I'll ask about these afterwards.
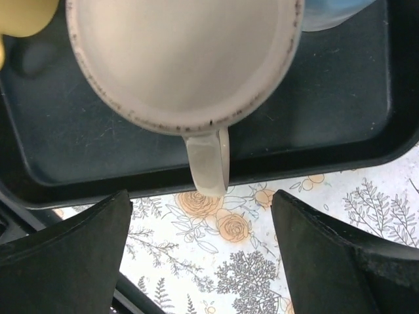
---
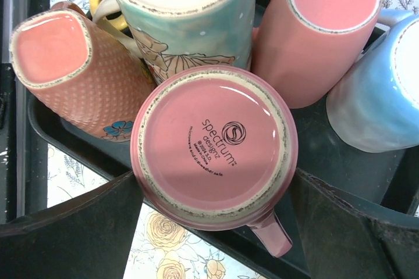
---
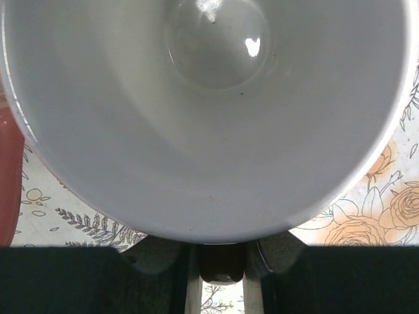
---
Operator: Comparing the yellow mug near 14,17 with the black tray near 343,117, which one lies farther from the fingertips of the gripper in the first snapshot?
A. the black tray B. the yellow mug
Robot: B
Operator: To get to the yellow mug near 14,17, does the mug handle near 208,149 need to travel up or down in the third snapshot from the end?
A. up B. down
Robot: A
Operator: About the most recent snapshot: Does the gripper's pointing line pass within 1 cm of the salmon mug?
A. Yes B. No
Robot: B
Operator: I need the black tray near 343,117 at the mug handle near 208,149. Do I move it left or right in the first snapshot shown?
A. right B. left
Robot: B
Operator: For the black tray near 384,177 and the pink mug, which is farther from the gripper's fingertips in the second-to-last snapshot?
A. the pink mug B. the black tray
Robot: B
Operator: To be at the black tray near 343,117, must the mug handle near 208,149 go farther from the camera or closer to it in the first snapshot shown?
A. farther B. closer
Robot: A
